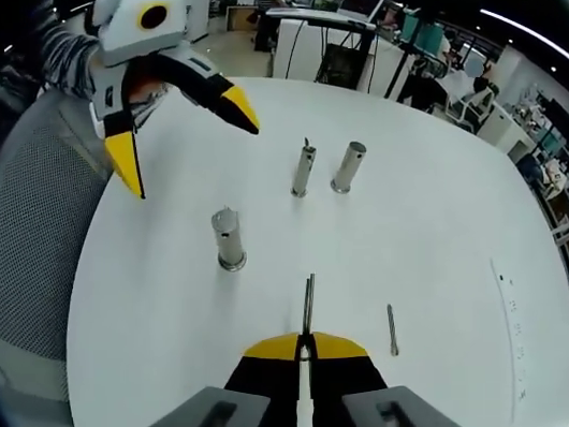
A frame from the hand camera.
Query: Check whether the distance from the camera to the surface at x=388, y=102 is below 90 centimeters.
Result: yes
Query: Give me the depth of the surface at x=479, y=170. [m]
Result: 0.402 meters
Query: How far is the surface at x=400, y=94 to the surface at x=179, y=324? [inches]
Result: 97.4 inches
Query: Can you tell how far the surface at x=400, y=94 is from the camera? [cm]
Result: 185.1 centimeters
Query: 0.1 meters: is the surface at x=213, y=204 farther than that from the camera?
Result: yes
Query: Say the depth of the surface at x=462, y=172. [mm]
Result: 370 millimeters
